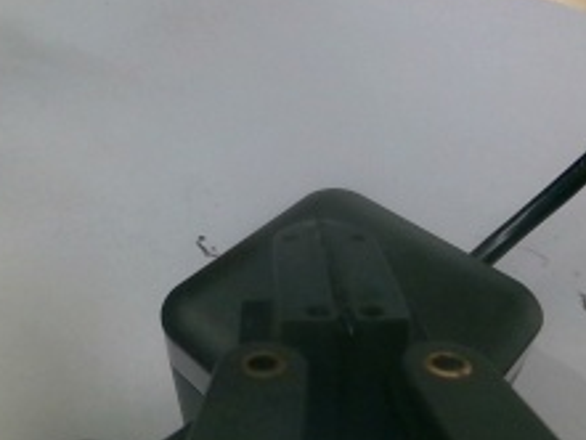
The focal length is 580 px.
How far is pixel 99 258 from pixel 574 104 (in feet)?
0.752

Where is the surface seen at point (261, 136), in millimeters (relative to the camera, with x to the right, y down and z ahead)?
(-14, -37, 258)

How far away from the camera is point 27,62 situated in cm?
30.6

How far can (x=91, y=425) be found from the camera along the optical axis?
0.500 feet

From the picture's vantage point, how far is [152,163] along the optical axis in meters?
0.242

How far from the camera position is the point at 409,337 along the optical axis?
3.14 inches

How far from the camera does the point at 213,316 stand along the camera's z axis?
0.093m

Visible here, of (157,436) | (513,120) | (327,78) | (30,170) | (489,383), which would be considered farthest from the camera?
(327,78)

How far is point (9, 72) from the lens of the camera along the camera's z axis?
0.297 m

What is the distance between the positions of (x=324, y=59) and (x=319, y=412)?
0.861 ft

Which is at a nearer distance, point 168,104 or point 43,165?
point 43,165

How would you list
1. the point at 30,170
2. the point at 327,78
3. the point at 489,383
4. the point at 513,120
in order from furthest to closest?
the point at 327,78 → the point at 513,120 → the point at 30,170 → the point at 489,383

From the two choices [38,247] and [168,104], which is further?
[168,104]

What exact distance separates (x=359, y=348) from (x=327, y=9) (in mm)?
323

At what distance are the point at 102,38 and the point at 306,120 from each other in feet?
0.470

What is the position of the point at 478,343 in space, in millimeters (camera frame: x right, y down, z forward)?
(29, 19, 90)

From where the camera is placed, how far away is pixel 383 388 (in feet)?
0.251

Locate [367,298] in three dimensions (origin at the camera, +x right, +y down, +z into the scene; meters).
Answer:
(0.011, 0.011, 0.083)

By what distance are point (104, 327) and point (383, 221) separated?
10.3cm

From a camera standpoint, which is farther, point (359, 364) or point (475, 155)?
point (475, 155)

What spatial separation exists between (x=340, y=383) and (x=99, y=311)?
0.125m

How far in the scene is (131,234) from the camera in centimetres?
20.8

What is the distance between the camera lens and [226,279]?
0.325ft
